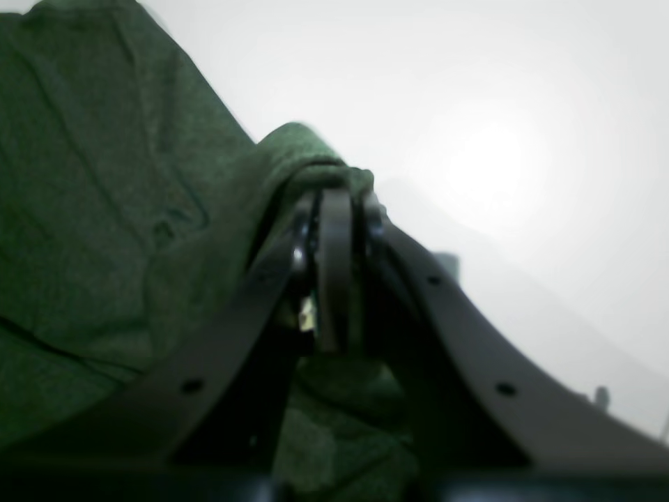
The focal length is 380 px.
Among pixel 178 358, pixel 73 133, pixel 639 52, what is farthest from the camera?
pixel 73 133

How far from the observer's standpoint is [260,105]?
193 mm

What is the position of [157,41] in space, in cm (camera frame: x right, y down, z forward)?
(-9.4, -11.1, 20.4)

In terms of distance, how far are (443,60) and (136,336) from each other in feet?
0.675

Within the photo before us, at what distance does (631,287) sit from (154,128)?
23.0 cm

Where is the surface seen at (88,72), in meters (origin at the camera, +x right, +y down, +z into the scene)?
(-0.132, -0.096, 0.208)

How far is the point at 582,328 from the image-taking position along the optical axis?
0.160 meters

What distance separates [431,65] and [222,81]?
105mm

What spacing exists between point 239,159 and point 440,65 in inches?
3.98

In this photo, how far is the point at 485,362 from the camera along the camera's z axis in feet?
0.196

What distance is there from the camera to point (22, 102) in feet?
0.726

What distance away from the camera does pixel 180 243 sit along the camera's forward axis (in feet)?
0.622

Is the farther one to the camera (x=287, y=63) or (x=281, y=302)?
(x=287, y=63)

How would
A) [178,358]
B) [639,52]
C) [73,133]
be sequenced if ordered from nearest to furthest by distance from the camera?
[178,358] → [639,52] → [73,133]

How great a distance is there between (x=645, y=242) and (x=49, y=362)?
30.9cm

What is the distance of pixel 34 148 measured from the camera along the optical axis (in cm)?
22.0

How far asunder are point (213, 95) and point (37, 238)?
0.134 metres

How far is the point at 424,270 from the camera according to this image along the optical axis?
0.083m

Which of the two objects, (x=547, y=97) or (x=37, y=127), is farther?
(x=37, y=127)

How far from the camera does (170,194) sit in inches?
7.58

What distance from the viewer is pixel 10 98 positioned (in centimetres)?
22.4

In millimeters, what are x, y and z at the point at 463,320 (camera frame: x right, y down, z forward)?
(24, 13, 69)
